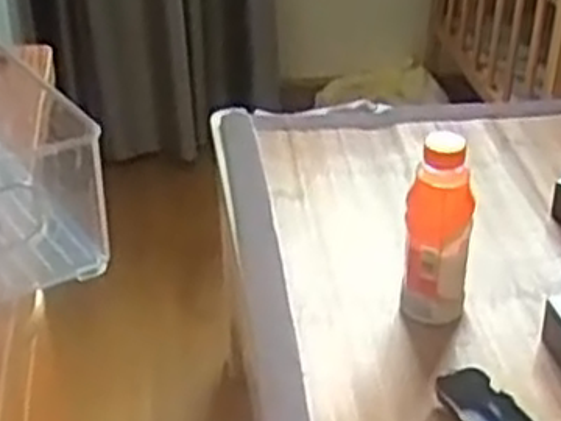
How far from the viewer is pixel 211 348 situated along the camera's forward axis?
62.32 inches

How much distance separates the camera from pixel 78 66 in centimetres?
202.1

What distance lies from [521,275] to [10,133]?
59.7 centimetres

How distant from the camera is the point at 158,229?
1.81 m

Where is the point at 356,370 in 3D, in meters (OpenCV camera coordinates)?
(0.071, 0.151, 0.954)

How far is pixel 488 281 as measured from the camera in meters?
1.13

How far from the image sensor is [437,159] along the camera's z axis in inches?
36.53

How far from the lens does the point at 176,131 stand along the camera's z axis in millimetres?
2128

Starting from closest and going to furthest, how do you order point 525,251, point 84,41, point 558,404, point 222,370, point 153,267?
point 558,404 → point 525,251 → point 222,370 → point 153,267 → point 84,41

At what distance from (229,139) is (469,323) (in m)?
0.48

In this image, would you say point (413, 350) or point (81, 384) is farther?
point (81, 384)

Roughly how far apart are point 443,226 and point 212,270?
902mm

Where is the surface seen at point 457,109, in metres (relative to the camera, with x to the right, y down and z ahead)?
(0.243, -0.138, 1.378)

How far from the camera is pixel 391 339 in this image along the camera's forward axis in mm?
994

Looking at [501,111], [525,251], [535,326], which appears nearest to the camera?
[535,326]

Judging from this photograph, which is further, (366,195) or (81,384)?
(81,384)

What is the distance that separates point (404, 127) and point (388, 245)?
254 mm

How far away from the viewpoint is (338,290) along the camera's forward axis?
1048 mm

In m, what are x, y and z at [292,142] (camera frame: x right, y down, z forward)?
(0.016, -0.089, 1.338)

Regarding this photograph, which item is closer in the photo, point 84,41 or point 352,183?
point 352,183

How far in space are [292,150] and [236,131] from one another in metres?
0.10

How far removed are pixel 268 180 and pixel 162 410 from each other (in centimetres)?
43.8

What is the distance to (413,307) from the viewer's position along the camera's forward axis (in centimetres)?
103.2
